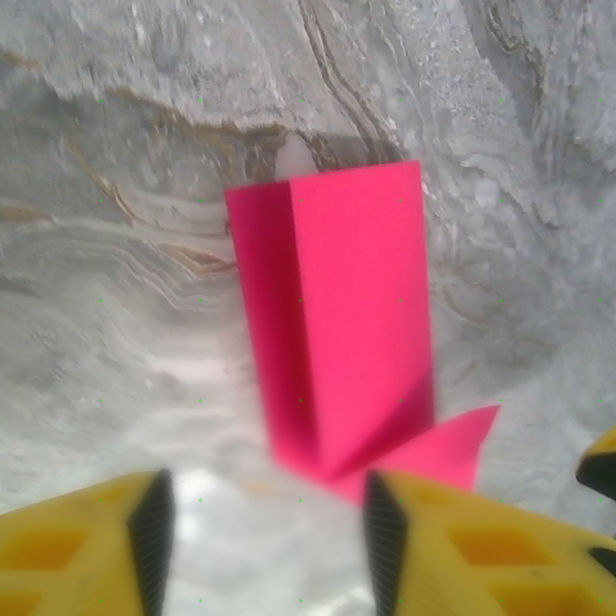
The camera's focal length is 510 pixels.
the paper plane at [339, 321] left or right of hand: right
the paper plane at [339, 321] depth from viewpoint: 161 mm
